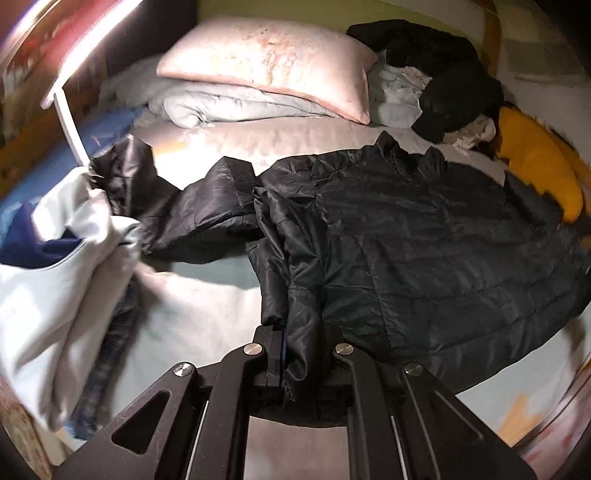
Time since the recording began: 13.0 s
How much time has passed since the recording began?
13.0 seconds have passed since the recording began.

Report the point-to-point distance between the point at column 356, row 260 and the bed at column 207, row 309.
About 0.153 m

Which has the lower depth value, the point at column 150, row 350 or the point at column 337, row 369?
The point at column 337, row 369

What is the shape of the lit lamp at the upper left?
A long, straight bar

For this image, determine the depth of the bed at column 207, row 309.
About 0.205 m

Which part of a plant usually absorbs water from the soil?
The roots usually absorb water from the soil.

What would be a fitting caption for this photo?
A robot gripper reaches toward a black quilted jacket spread out on a cluttered bed.

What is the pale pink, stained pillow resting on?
Folded, light grey bedding

